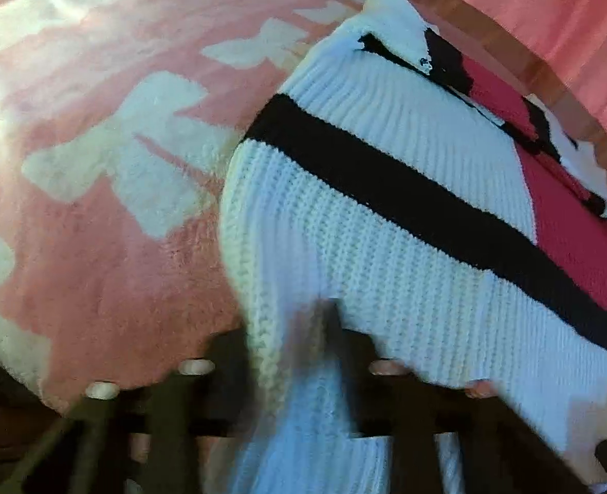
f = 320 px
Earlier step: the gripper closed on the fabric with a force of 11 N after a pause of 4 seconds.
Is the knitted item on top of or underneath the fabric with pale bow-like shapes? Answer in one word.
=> Top
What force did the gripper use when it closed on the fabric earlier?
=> 11 N
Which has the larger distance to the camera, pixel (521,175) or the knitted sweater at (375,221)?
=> Pixel (521,175)
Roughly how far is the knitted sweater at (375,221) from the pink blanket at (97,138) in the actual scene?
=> 6.3 inches
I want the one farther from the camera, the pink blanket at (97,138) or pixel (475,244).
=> Pixel (475,244)
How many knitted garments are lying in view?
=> Just one
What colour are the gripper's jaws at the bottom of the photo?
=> The gripper's jaws are black.
